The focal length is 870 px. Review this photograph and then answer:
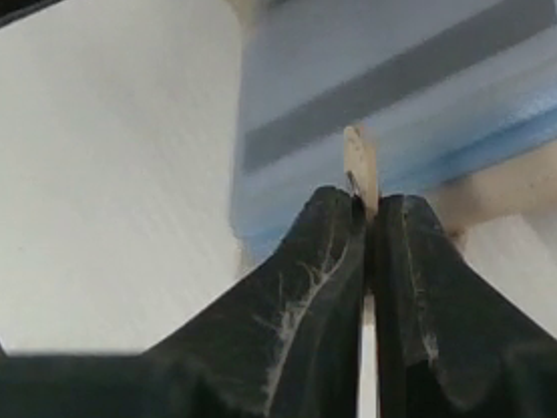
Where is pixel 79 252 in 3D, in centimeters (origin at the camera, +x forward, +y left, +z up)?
(30.2, 6.5, -1.3)

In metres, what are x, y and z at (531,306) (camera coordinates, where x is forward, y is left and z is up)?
(0.204, -0.061, -0.023)

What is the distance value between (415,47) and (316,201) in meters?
0.064

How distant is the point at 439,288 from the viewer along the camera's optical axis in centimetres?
9.9

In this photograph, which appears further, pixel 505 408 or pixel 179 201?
pixel 179 201

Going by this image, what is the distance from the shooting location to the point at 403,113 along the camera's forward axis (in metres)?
0.180

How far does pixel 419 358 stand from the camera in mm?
82

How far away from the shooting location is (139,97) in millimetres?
274

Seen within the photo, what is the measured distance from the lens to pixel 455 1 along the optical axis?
0.180 m

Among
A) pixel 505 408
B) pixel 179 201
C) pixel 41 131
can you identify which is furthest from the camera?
pixel 41 131

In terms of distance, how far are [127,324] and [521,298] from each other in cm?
13.8

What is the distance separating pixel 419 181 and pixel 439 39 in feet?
0.104

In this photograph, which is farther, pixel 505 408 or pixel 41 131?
pixel 41 131

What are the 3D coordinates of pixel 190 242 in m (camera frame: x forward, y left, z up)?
(0.270, 0.026, -0.009)

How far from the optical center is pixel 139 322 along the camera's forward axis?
290 millimetres

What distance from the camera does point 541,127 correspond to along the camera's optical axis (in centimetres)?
15.5

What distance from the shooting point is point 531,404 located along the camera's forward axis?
37 millimetres

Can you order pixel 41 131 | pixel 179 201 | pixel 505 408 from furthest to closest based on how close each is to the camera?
pixel 41 131 > pixel 179 201 > pixel 505 408

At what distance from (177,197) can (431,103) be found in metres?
0.114

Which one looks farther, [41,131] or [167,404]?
[41,131]

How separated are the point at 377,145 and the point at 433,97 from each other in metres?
0.016

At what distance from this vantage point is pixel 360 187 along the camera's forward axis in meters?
0.140
